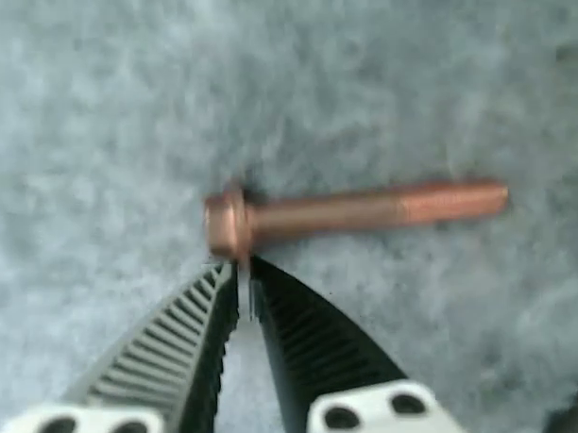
In this picture, how far from the camera is the spot at pixel (62,62)? 8.9 centimetres
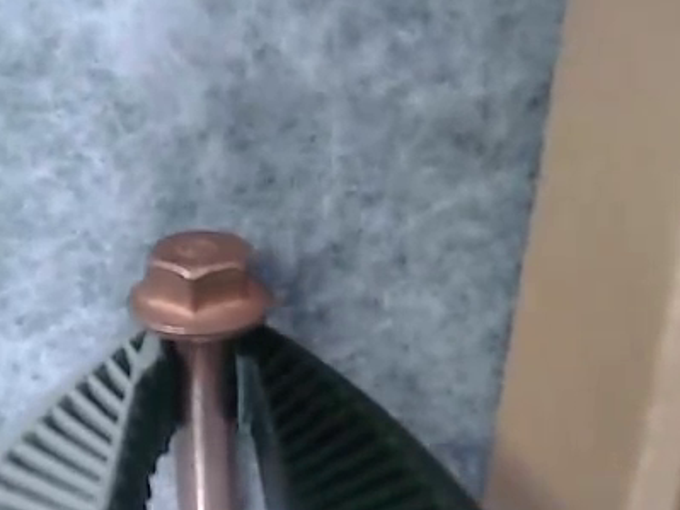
In this picture, how far from the camera is the spot at pixel (626,87)? 9.4 centimetres
